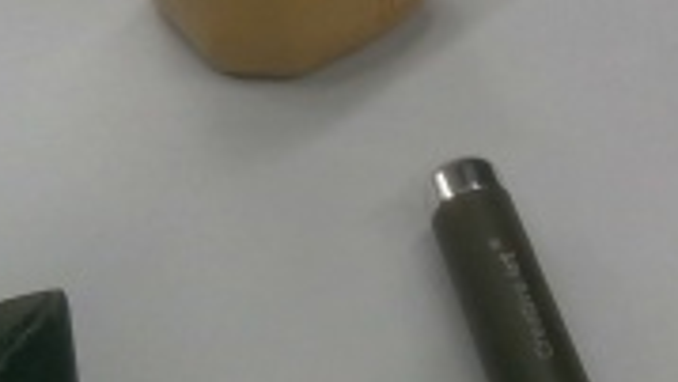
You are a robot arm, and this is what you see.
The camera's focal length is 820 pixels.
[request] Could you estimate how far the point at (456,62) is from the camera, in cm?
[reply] 23.5
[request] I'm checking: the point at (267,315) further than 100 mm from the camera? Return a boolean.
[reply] true
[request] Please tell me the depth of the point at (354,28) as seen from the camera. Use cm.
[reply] 22.4
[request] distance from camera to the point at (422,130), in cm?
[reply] 21.8
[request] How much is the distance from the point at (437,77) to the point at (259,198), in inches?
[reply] 2.5
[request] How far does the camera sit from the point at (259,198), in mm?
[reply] 201
